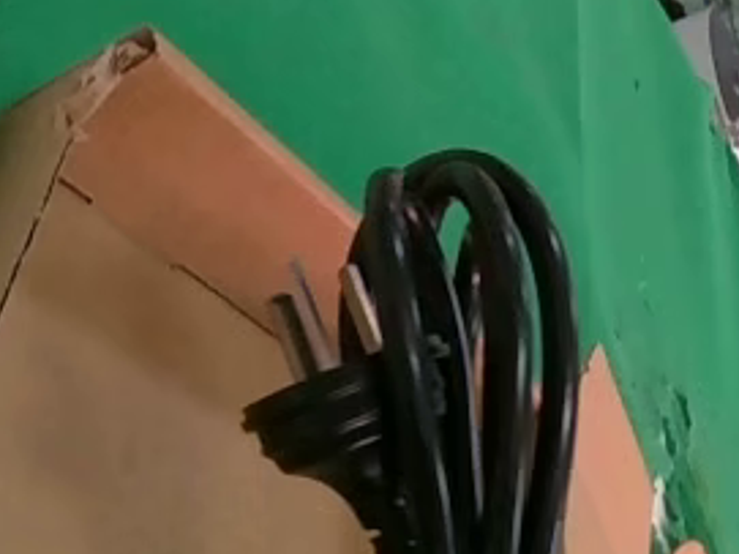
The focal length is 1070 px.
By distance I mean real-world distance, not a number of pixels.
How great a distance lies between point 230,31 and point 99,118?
0.346 feet

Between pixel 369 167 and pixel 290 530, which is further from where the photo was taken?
pixel 369 167

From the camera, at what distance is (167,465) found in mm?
264

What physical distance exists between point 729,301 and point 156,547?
54.2 centimetres

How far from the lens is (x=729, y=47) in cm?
305.9

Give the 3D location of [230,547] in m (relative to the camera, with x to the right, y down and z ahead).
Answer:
(-0.035, 0.068, 0.273)

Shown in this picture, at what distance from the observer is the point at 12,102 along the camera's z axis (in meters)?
0.258

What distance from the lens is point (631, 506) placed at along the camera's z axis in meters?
0.423

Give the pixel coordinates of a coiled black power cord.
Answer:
(448, 388)

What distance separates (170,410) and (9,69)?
90mm

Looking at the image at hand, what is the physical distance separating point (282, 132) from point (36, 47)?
0.095 m

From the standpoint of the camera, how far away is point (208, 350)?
28.7 centimetres

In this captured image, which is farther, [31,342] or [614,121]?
[614,121]

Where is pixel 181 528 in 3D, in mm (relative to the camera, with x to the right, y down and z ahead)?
(-45, 60, 262)

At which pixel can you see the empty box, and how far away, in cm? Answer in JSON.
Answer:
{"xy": [39, 498], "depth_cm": 23.2}

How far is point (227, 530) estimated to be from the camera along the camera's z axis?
274 millimetres

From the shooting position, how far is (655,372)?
1.822 ft

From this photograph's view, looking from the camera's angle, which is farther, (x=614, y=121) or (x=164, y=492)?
(x=614, y=121)

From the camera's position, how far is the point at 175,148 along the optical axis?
251 millimetres
